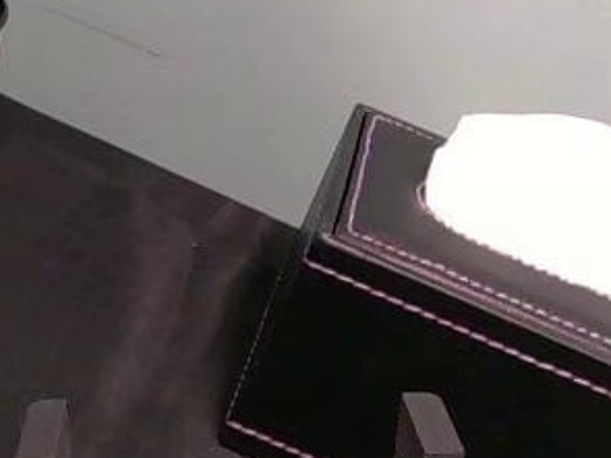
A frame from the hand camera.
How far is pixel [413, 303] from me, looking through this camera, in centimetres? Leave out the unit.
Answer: 26.1
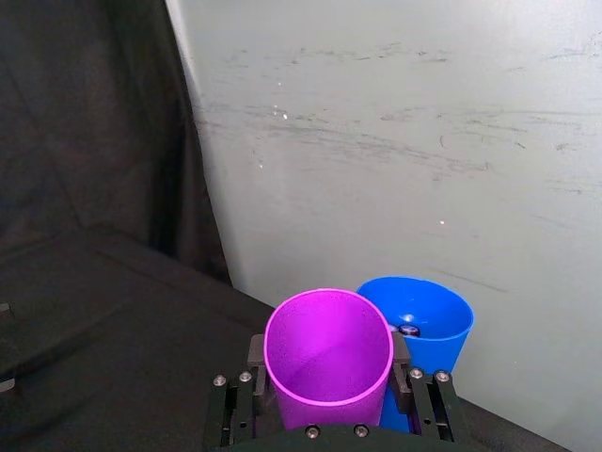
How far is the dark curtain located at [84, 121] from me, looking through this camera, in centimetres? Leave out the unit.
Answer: 71.2
